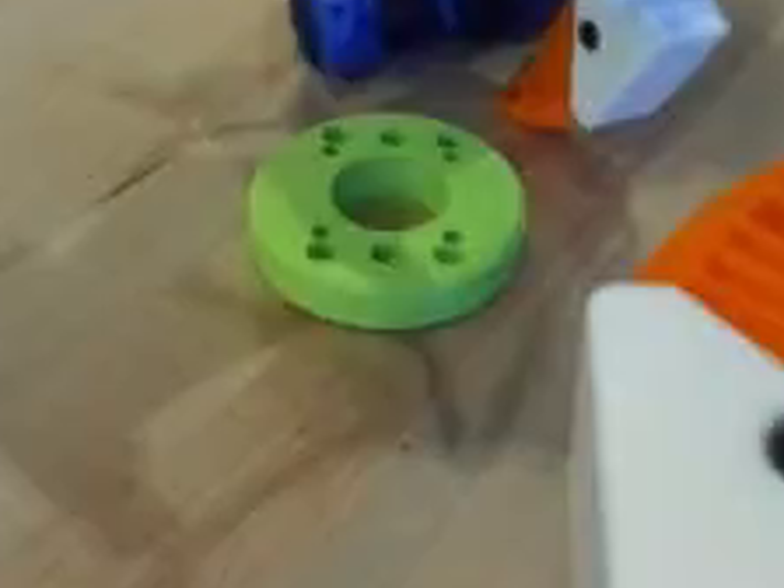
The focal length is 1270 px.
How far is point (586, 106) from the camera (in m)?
0.433
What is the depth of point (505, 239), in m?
0.397
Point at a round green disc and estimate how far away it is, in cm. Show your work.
Location: (383, 197)
Edges: (250, 222), (523, 222)
Apparent size = 523 − 250 = 273 px
Physical size ≈ 8.5 cm
Depth = focal length × physical size ÷ apparent size = 1270 × 8.5 ÷ 273 = 39.5 cm
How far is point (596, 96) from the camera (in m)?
0.429
